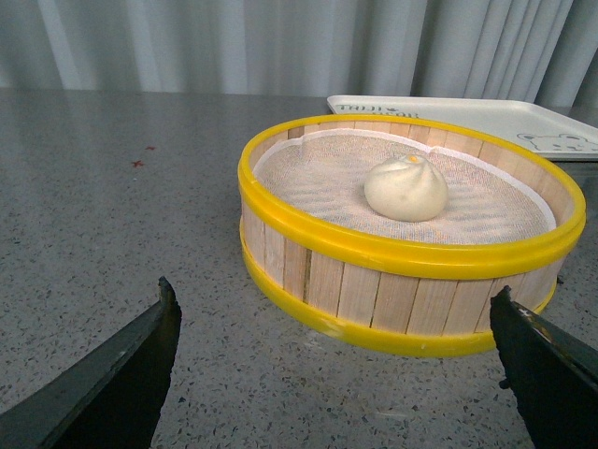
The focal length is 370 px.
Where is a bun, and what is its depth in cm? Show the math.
Position in the image: (406, 187)
Edges: (363, 188), (448, 188)
Apparent size = 448 - 363 = 85 px
Real size ≈ 5.8 cm
Depth = focal length · real size / apparent size = 370 · 5.8 / 85 = 25.2 cm
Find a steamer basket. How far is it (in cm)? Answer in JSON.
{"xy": [308, 271], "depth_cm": 19.2}
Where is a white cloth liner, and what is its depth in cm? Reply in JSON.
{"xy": [318, 182], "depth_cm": 30.5}
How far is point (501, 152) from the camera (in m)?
0.302
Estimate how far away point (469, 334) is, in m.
0.191
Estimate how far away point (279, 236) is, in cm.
19.6
